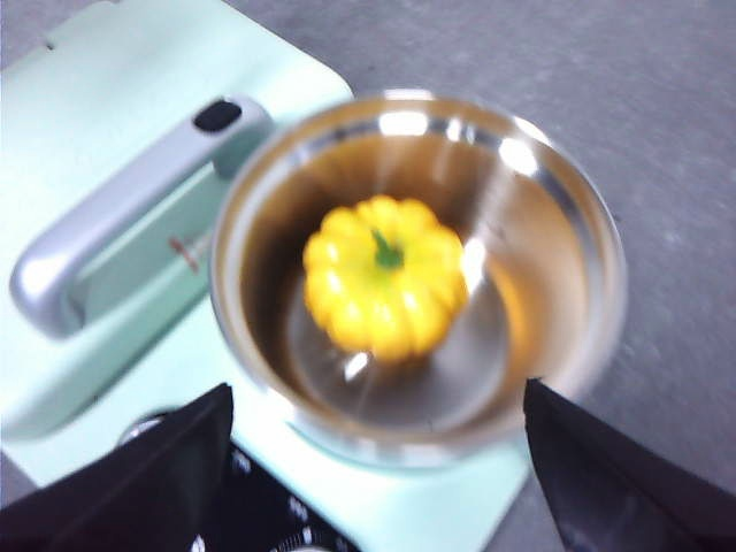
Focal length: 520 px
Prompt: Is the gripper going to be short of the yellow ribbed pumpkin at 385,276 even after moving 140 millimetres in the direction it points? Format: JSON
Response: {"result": false}

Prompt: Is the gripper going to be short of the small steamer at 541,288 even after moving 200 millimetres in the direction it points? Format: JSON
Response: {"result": false}

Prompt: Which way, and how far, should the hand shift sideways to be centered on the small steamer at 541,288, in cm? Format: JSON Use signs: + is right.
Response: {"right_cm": 7.5}

